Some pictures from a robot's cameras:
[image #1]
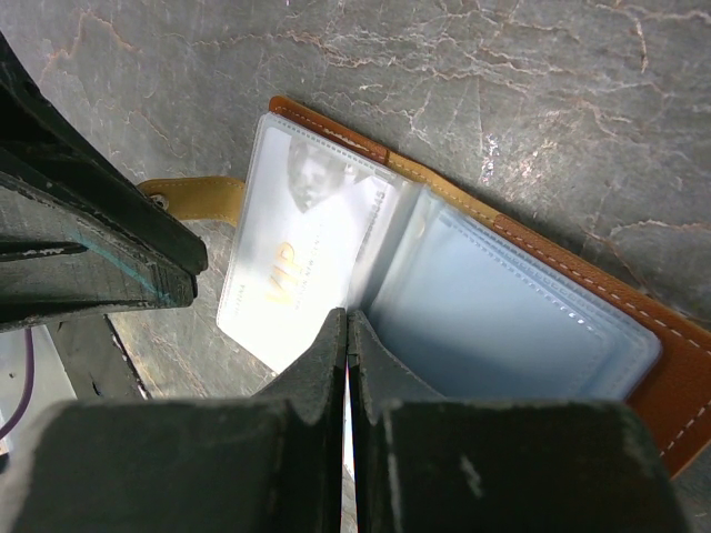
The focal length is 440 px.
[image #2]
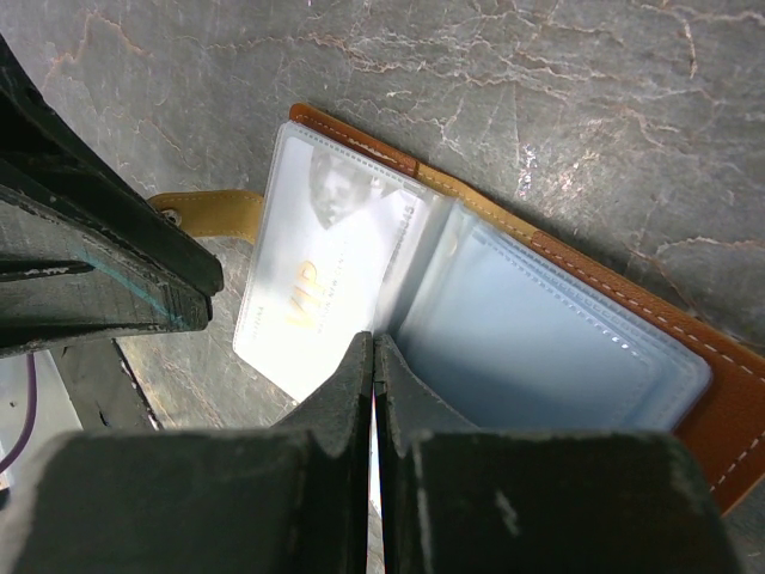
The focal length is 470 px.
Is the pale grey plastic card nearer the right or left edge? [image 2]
right
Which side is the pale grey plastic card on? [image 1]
right
